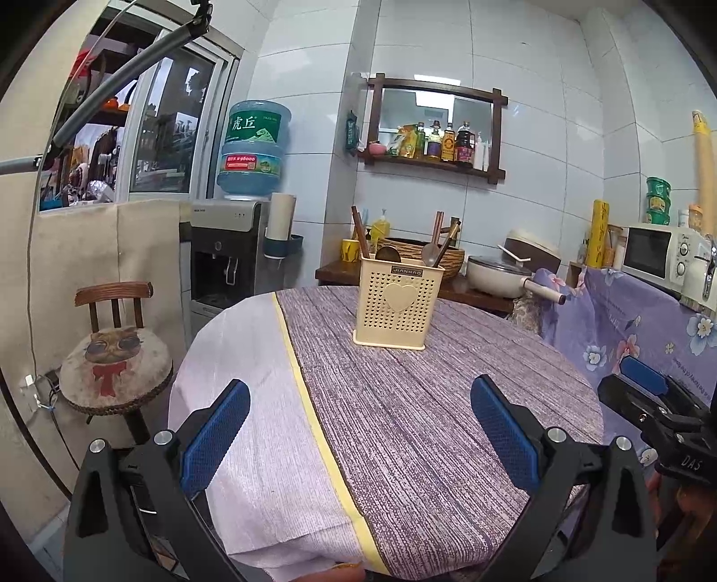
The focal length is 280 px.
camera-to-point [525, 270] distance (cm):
94.8
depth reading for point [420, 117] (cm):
121.4
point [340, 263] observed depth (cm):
124.6
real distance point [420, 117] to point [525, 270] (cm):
96.6
